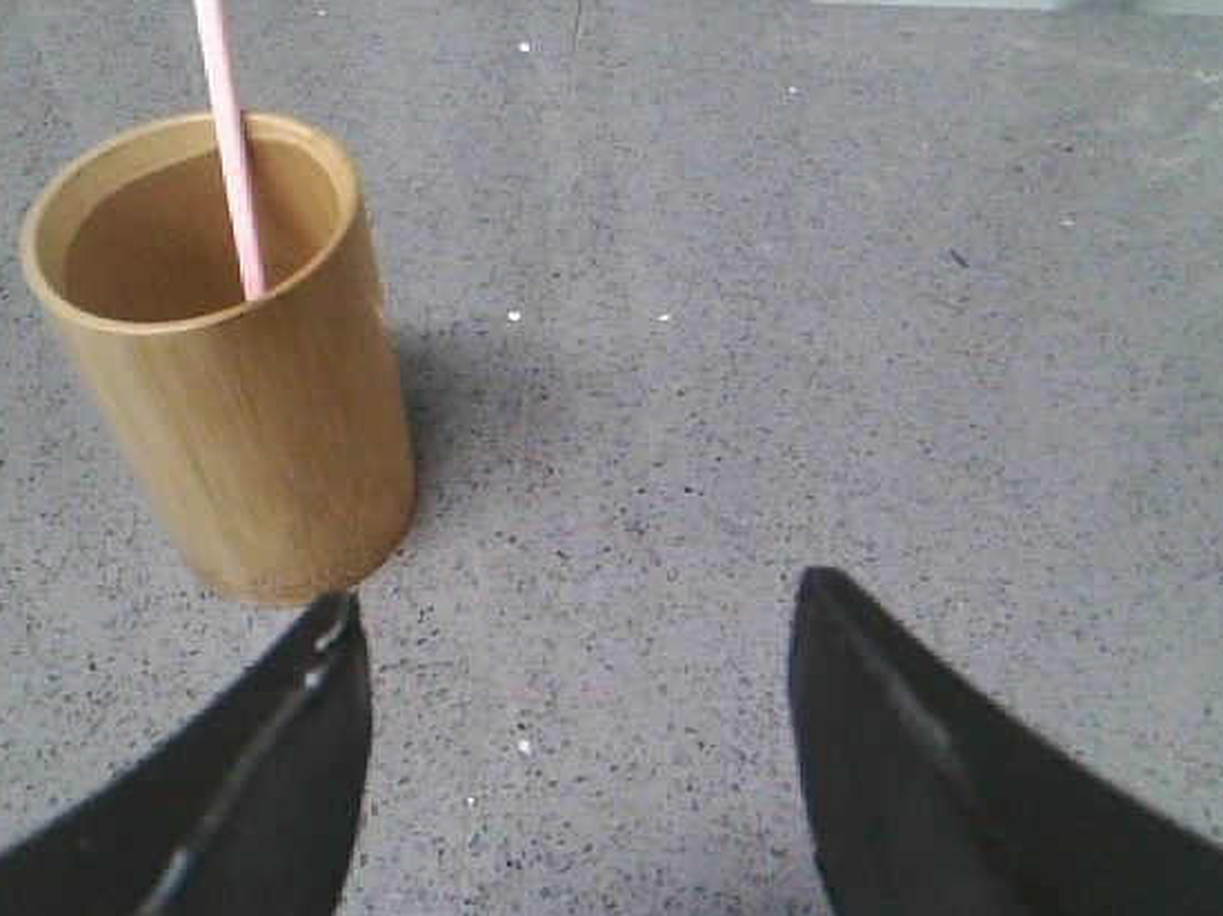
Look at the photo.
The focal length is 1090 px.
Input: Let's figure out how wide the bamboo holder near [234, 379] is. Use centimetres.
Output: 7.5
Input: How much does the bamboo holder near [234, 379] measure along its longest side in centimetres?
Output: 14.5
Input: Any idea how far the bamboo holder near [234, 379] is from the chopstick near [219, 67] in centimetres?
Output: 8.5
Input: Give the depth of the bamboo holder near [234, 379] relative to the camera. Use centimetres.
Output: 25.5
